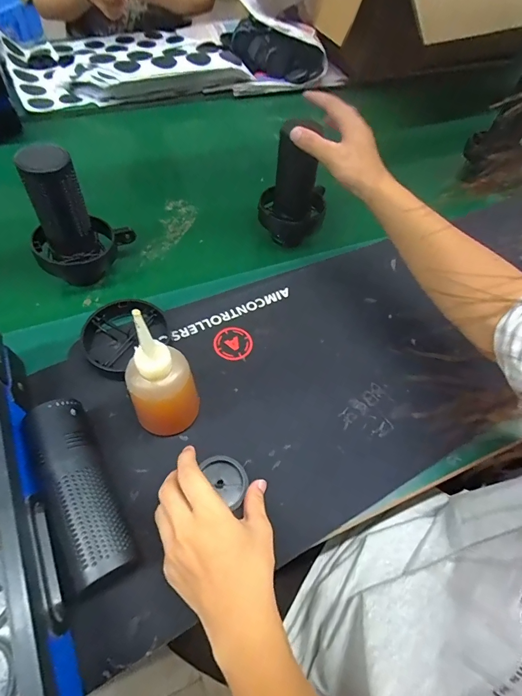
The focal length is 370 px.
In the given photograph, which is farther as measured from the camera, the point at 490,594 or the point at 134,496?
the point at 134,496

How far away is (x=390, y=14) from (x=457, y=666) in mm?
1037

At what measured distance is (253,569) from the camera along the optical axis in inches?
11.17

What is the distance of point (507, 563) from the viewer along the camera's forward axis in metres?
0.286

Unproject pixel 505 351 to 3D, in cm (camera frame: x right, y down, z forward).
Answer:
(23.6, 0.3, 35.5)

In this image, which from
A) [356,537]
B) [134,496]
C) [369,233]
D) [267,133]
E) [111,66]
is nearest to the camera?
[134,496]

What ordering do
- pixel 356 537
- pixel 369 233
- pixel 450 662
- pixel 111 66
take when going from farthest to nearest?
pixel 111 66
pixel 369 233
pixel 356 537
pixel 450 662

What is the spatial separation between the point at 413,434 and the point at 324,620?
0.229 m

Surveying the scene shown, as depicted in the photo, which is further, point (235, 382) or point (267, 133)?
point (267, 133)

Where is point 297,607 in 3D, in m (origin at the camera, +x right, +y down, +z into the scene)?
(0.046, 0.323, 0.458)

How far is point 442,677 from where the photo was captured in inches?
10.61

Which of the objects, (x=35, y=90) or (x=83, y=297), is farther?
(x=35, y=90)

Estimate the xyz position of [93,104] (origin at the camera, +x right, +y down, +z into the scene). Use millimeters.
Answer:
(-342, -496, 749)

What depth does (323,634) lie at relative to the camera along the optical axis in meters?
0.396

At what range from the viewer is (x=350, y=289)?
1.747 ft

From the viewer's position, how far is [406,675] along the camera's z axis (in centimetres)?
29.4

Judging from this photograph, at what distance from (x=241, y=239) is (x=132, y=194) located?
0.515m

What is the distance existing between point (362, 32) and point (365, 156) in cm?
70.1

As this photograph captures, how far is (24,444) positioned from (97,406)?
0.080 metres

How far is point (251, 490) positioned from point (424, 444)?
20.7 centimetres

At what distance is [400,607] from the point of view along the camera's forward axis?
1.157 feet

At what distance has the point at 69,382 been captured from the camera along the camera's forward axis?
1.373ft

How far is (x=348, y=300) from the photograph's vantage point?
52.3cm
